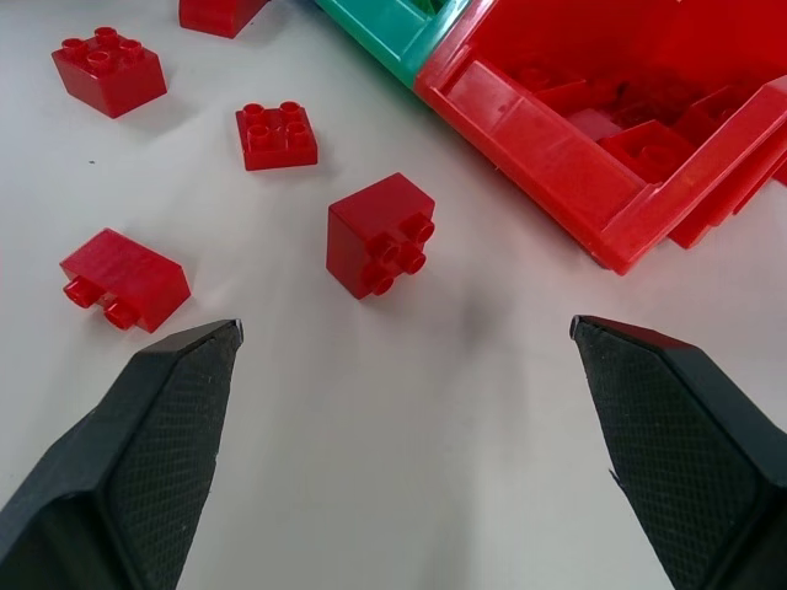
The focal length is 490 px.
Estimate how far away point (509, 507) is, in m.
0.140
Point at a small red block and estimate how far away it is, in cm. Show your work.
Position in the image: (277, 135)
Edges: (239, 138), (312, 131)
Apparent span = √((312 − 239)² + (138 − 131)²) = 73 px
Actual span ≈ 3.2 cm
Depth = focal length × actual span / apparent span = 490 × 3.2 / 73 = 21.5 cm
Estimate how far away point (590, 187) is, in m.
0.179
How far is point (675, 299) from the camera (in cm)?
19.7
